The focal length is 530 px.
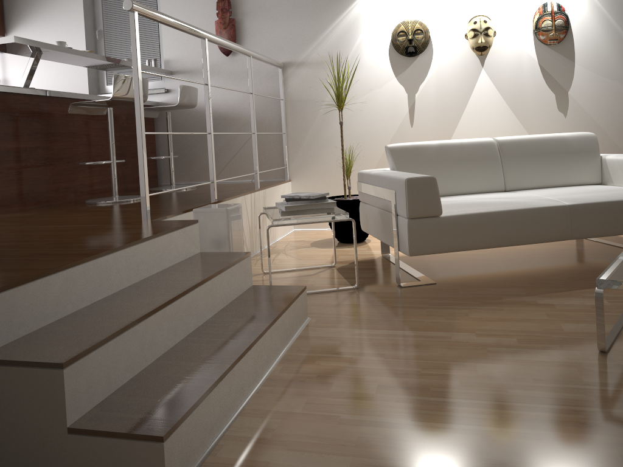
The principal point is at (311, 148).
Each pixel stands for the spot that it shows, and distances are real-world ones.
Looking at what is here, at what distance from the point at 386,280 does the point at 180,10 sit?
3.31m

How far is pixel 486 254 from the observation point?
3.39 meters

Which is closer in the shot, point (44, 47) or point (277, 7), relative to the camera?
point (44, 47)

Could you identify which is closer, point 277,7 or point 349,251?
point 349,251

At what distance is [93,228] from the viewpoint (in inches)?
92.9

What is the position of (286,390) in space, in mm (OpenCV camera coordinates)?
(-78, 766, 1688)

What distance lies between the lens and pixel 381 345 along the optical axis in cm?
201

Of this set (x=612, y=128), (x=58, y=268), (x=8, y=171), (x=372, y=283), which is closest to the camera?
(x=58, y=268)

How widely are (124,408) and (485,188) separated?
258 cm

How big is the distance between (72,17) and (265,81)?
214 cm

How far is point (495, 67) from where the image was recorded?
429cm

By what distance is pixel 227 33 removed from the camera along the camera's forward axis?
4781 millimetres

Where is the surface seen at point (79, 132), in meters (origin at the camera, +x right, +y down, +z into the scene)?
(-1.73, -0.12, 3.98)

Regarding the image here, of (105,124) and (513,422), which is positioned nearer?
(513,422)

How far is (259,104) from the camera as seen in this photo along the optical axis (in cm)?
480

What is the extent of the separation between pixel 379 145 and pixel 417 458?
3354mm

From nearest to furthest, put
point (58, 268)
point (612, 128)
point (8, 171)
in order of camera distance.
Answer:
point (58, 268) < point (8, 171) < point (612, 128)

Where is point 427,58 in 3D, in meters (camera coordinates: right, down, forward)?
(0.96, -0.74, 4.42)

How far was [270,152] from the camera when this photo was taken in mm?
4791

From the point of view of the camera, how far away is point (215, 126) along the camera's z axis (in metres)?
4.92

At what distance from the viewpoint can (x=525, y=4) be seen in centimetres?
422

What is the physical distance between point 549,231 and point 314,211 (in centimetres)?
122

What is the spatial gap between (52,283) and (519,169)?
9.14ft
